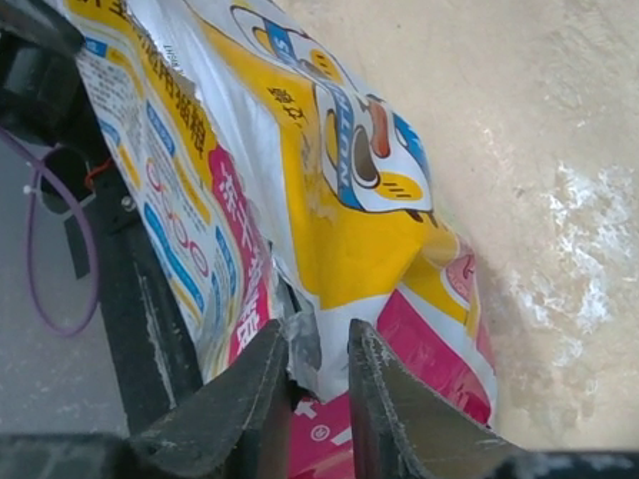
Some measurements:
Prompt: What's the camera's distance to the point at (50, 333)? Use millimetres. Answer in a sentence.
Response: Looking through the camera, the point at (50, 333) is about 562 millimetres away.

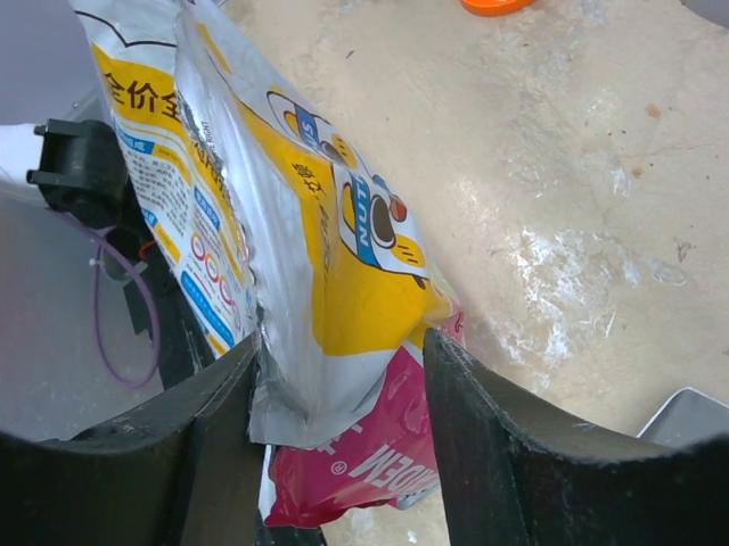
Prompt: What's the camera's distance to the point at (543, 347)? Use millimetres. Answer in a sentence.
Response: Looking through the camera, the point at (543, 347) is about 368 millimetres away.

